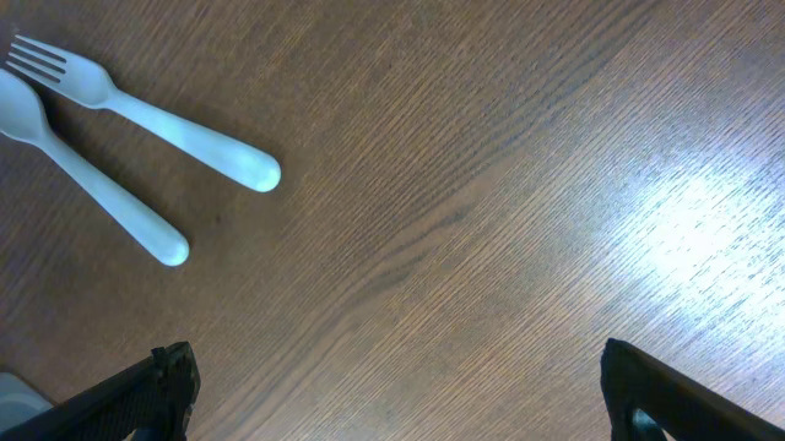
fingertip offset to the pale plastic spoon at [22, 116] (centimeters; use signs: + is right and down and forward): -21.3, -3.0, +15.8
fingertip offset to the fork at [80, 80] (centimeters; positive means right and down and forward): -17.6, -5.0, +16.2
